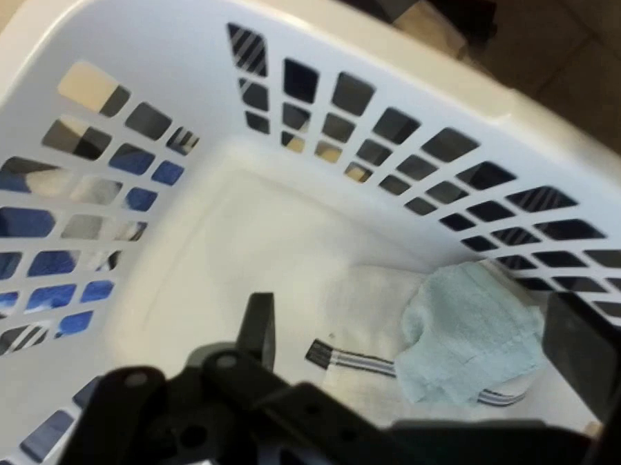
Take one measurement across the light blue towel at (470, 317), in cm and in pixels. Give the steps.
Actual span ≈ 13.8 cm
Edge pixels: (470, 263), (470, 403)
Apparent span = 403 - 263 = 140 px
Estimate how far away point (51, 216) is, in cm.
37.5
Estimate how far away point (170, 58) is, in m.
0.33
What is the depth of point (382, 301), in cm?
50.6
